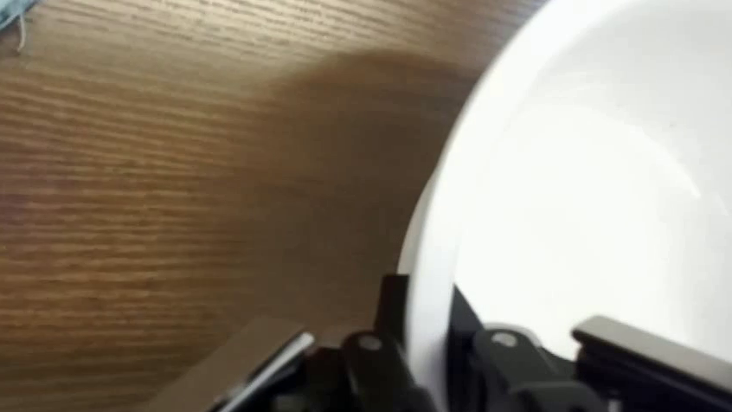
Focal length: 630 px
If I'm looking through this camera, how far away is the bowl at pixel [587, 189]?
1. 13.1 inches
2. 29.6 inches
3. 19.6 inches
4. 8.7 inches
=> 4
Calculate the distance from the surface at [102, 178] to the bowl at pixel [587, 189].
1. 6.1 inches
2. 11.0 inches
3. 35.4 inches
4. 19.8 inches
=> 1
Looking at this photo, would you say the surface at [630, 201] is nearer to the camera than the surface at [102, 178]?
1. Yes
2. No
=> 2
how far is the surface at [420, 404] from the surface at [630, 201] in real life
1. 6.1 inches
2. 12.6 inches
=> 1
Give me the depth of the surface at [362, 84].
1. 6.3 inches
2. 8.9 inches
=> 2
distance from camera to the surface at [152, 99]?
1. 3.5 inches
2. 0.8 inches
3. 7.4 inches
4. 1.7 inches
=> 3
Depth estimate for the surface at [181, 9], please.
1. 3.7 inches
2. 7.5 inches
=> 2
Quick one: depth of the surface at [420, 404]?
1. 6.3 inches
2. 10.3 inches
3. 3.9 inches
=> 3
